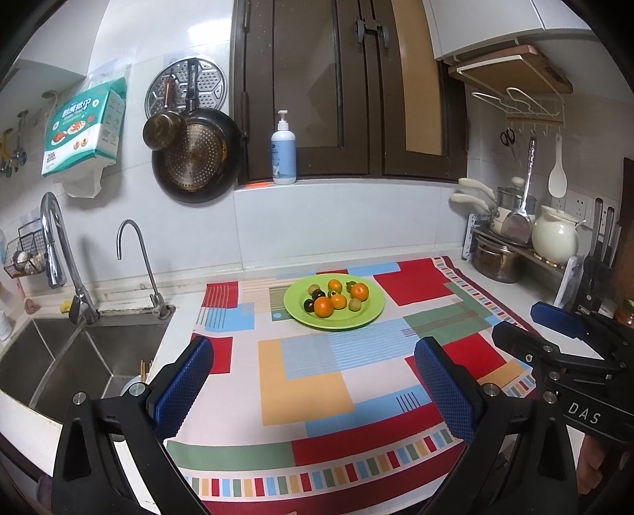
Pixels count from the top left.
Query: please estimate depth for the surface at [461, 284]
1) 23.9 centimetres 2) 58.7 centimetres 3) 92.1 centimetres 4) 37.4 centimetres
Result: 2)
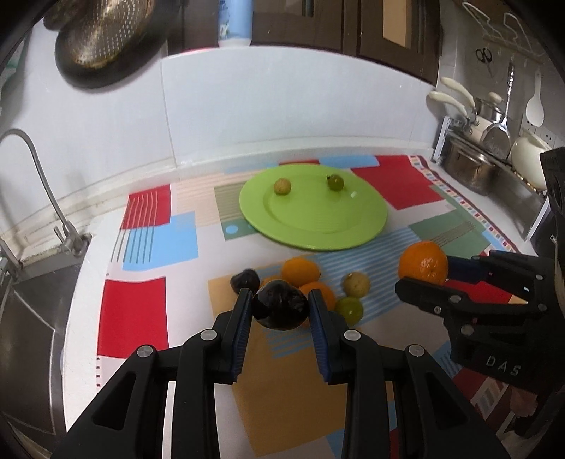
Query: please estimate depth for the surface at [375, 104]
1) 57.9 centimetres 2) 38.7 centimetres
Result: 2)
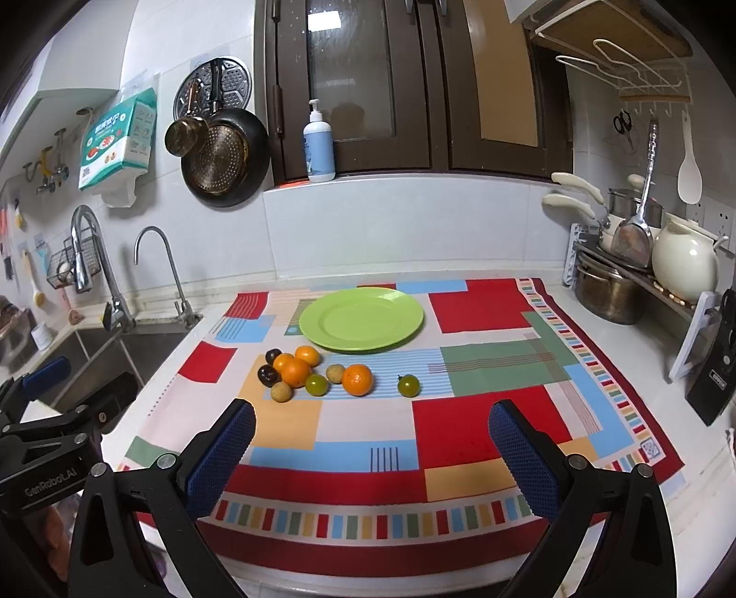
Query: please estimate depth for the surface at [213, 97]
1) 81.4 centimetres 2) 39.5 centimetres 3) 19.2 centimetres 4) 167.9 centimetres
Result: 2)
